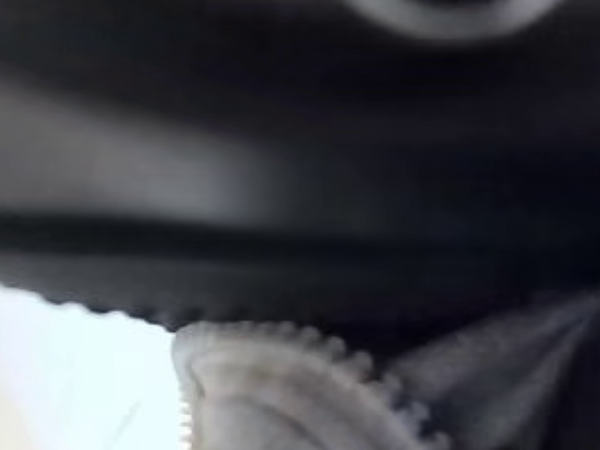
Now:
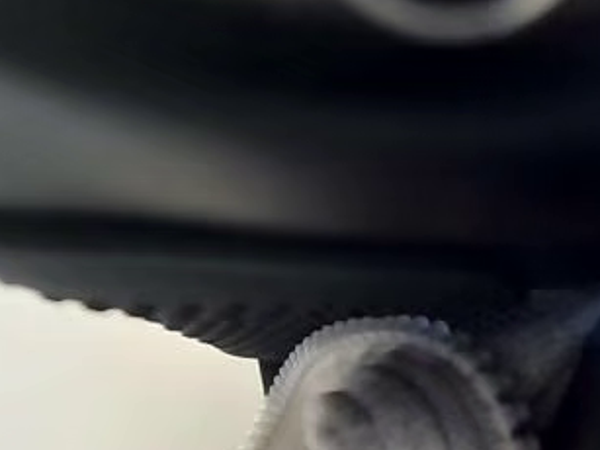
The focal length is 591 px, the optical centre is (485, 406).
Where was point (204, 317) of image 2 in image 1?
on the gripper
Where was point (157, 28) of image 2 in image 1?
on the gripper
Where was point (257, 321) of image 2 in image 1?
on the gripper
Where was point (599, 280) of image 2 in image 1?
on the gripper
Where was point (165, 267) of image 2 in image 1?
on the gripper
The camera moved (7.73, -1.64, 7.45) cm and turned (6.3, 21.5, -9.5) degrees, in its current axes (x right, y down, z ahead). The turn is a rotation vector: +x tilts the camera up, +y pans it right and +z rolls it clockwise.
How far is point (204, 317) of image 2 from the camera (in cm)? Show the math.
Match in image 1: it moves with the camera, so can't triangulate
Estimated depth: about 7.1 cm
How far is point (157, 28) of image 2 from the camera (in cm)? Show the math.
Match in image 1: it moves with the camera, so can't triangulate
Estimated depth: about 4.8 cm
